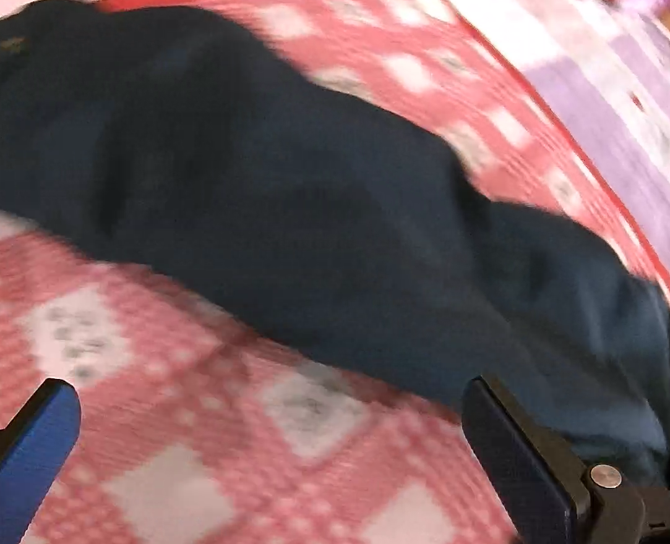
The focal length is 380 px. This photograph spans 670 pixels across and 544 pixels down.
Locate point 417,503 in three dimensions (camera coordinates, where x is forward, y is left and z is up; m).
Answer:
(0.143, -0.038, -0.095)

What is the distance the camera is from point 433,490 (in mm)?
146

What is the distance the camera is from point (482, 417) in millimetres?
95

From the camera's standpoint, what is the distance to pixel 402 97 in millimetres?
243

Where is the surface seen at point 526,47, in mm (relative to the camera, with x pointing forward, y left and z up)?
(395, -251, 266)

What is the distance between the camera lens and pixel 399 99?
24.1 cm

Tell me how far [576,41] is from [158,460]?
77.6cm

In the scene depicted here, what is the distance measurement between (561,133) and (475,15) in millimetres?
168

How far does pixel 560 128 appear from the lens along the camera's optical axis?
1.092 ft

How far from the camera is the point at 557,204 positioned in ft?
0.908

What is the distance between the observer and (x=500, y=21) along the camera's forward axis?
0.392 m

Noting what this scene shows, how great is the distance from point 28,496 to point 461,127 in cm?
29.3

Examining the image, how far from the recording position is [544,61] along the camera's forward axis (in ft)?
1.337

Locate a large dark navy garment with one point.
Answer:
(247,196)
